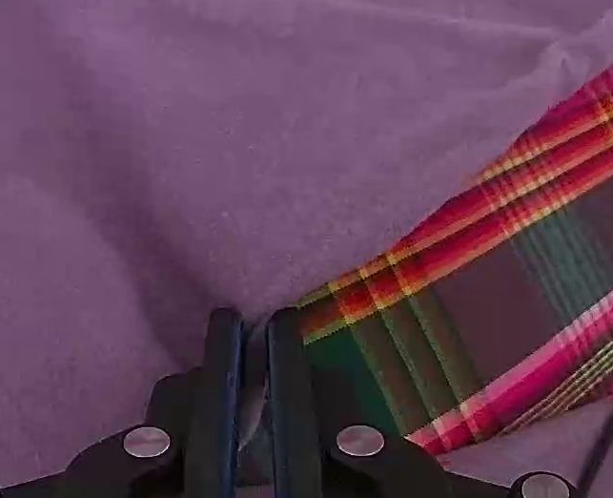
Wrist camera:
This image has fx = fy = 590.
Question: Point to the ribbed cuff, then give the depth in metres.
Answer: can't see any ribbed cuff

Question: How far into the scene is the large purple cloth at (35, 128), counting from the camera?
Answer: 0.150 metres

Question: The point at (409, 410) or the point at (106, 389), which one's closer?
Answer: the point at (106, 389)

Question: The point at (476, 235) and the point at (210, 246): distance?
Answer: 0.087 metres

